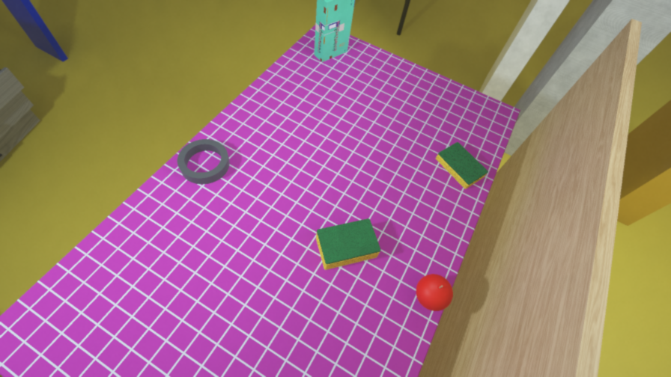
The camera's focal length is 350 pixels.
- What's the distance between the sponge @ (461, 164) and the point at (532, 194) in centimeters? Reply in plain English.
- A straight line from the sponge @ (461, 164) to the point at (532, 194) would be 15.8 cm long.
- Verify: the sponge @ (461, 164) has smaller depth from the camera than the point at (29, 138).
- yes
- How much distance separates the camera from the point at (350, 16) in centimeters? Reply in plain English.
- Seen from the camera, the point at (350, 16) lies at a depth of 92.2 cm.
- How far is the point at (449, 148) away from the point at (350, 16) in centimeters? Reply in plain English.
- Taking depth into account, the point at (449, 148) and the point at (350, 16) are 43.8 cm apart.
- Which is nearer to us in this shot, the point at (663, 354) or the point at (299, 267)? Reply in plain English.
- In the depth comparison of the point at (663, 354) and the point at (299, 267), the closer one is the point at (299, 267).
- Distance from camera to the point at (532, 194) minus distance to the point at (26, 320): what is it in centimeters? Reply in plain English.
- Seen from the camera, the point at (532, 194) lies further off than the point at (26, 320) by about 15.7 cm.
